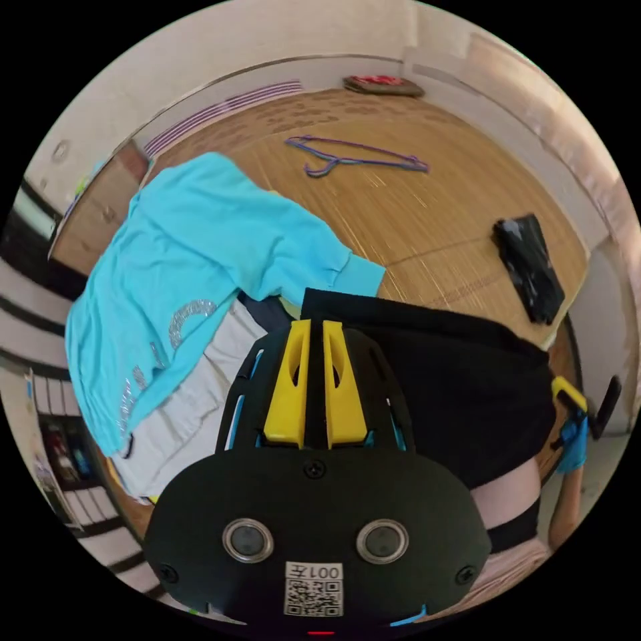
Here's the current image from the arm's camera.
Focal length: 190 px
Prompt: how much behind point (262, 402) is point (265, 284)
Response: Approx. 22.1 centimeters

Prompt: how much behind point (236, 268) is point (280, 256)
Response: Approx. 6.2 centimeters

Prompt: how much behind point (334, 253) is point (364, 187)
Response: Approx. 8.5 centimeters

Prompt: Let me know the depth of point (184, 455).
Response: Approx. 20.5 centimeters

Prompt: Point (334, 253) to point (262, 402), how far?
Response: Approx. 27.7 centimeters

